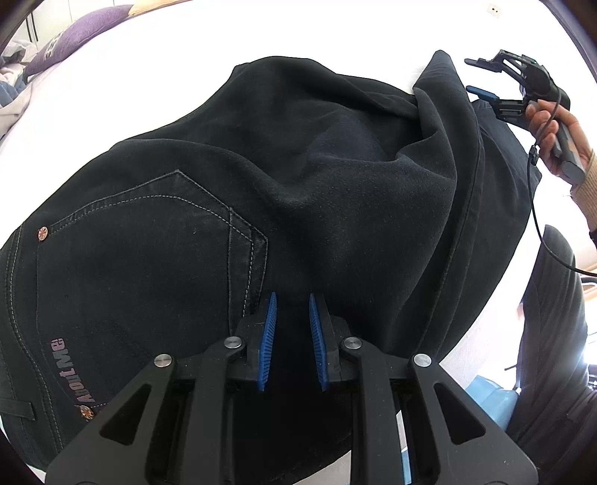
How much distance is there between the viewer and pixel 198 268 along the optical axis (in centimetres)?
12.0

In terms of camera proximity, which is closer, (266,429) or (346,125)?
(266,429)

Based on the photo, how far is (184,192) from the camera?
12.7 centimetres

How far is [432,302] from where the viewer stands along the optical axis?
0.120 meters

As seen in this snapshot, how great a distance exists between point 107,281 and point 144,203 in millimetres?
58

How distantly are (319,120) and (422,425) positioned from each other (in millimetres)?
180

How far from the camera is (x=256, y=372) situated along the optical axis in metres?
0.067

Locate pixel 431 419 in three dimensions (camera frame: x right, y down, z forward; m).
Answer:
(0.037, 0.047, 0.040)

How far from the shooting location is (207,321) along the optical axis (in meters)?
0.118

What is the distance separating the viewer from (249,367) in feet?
0.227

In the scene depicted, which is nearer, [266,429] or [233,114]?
[266,429]

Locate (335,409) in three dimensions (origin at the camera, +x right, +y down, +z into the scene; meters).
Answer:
(0.023, 0.092, 0.105)

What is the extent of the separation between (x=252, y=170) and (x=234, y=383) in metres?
0.110

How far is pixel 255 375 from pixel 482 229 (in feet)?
0.586

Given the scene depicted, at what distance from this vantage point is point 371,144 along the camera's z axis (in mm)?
147

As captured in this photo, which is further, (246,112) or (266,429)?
(246,112)

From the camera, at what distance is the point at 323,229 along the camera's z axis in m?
0.115

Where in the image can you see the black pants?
(299, 194)
